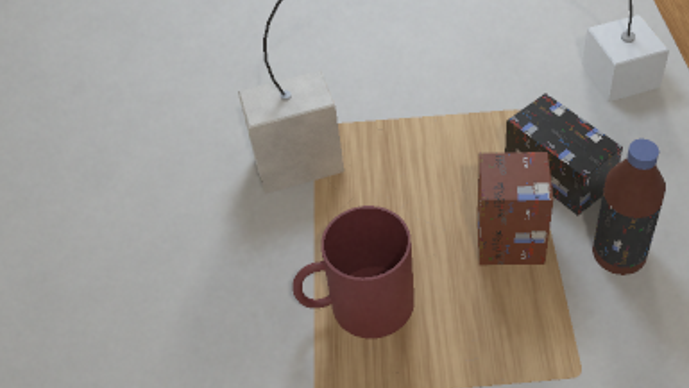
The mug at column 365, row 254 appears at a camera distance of 997 millimeters.
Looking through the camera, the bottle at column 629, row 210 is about 892 millimeters away.
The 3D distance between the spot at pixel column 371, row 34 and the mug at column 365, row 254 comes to 408 millimeters.
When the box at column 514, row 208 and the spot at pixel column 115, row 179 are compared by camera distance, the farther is the spot at pixel column 115, row 179.
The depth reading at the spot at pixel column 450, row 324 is 966 millimeters.
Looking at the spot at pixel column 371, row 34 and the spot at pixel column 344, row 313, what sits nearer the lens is the spot at pixel column 344, row 313.
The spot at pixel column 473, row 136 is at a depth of 1131 millimeters.
